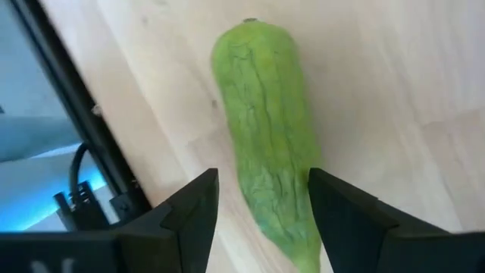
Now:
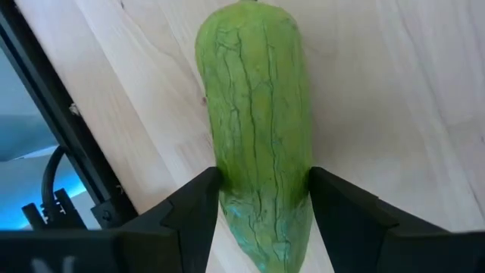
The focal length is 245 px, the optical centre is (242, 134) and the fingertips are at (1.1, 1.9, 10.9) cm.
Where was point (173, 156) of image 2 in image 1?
[185, 152]
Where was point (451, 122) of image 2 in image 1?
[424, 123]
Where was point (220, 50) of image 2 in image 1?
[234, 60]
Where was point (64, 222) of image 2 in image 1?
[88, 210]
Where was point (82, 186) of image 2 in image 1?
[103, 180]
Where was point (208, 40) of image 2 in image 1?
[223, 54]
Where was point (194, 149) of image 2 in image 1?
[204, 146]
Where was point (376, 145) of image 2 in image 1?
[365, 141]
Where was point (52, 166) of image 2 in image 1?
[77, 161]
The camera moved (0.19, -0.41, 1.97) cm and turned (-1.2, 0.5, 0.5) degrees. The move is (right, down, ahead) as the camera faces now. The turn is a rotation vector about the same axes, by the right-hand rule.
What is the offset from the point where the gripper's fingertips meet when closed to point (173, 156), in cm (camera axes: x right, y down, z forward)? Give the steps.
Same point in image 1: (185, 152)
Lens distortion: small
Corrected for the turn = (185, 152) rotated by (1.2, -0.5, -0.5) degrees = (183, 147)
Shift in x = 183 - 173 = 10 px
Pixels from centre = 183 - 242 = -59 px
Depth = (focal length * move right - pixels from centre * move ahead) / shift = (245 * 0.19 - (-59) * 1.97) / 10 = (46.55 - (-116.23)) / 10 = 162.78 / 10 = 16.3 cm
Right of the camera = (x - centre x) * depth / focal length = (173 - 242) * 16.3 / 245 = -4.6 cm
Down from the camera = (y - centre y) * depth / focal length = (156 - 134) * 16.3 / 245 = 1.5 cm
From the fingertips = (right, down, depth) - fingertips = (-4.6, 1.5, 16.3) - (1.1, 1.9, 10.9) = (-5.7, -0.4, 5.4) cm
Between the fingers? no
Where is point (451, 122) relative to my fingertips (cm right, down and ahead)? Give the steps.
Same point in image 1: (424, 123)
Lens distortion: small
Corrected for the turn = (424, 123) rotated by (1.2, -0.5, -0.5) degrees = (421, 116)
Shift in x = 421 - 451 = -30 px
Pixels from centre = 421 - 242 = 179 px
Depth = (focal length * move right - pixels from centre * move ahead) / shift = (245 * 0.19 - 179 * 1.97) / (-30) = (46.55 - 352.63) / (-30) = -306.08 / (-30) = 10.2 cm
Right of the camera = (x - centre x) * depth / focal length = (451 - 242) * 10.2 / 245 = 8.7 cm
Down from the camera = (y - centre y) * depth / focal length = (122 - 134) * 10.2 / 245 = -0.5 cm
From the fingertips = (right, down, depth) - fingertips = (8.7, -0.5, 10.2) - (1.1, 1.9, 10.9) = (7.6, -2.4, -0.7) cm
Between the fingers? no
